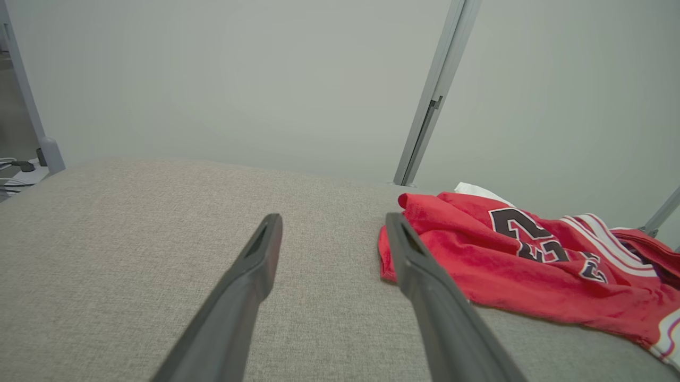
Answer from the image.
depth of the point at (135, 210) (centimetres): 28
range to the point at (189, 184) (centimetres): 35
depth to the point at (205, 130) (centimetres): 67
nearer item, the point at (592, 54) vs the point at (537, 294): point at (537, 294)
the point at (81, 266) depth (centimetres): 21
